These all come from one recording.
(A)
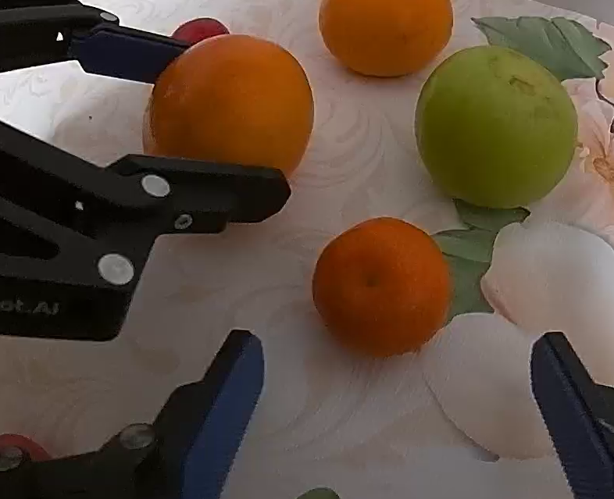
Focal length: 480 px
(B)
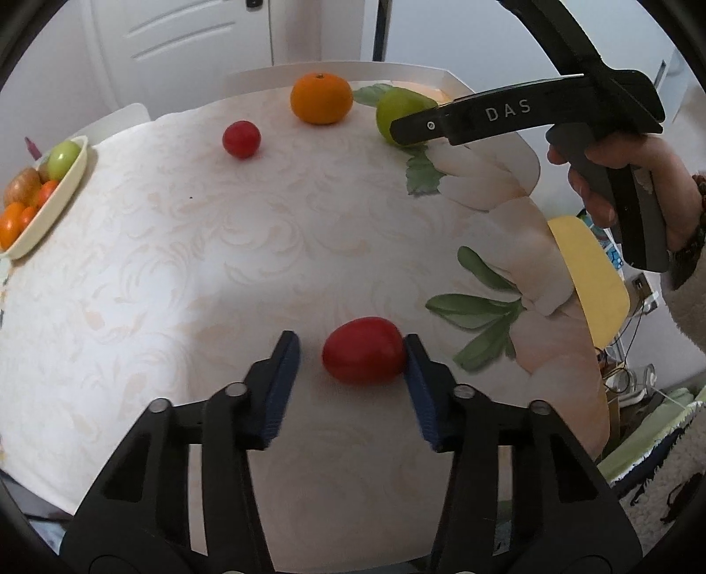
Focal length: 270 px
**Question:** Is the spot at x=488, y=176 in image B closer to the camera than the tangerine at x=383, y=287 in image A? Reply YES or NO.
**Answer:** NO.

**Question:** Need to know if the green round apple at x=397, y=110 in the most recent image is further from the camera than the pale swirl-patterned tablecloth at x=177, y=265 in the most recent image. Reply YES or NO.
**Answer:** YES.

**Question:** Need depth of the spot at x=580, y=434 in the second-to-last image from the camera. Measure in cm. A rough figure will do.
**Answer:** 8 cm.

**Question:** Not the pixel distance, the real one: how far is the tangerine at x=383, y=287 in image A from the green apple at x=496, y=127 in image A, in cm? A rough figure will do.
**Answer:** 5 cm.

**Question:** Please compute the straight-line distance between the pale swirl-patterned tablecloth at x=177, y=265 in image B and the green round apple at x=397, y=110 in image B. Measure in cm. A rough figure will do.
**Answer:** 19 cm.

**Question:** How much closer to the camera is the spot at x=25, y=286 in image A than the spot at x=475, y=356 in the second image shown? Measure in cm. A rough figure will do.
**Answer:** 5 cm.

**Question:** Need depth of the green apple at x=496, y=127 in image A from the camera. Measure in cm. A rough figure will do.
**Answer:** 12 cm.

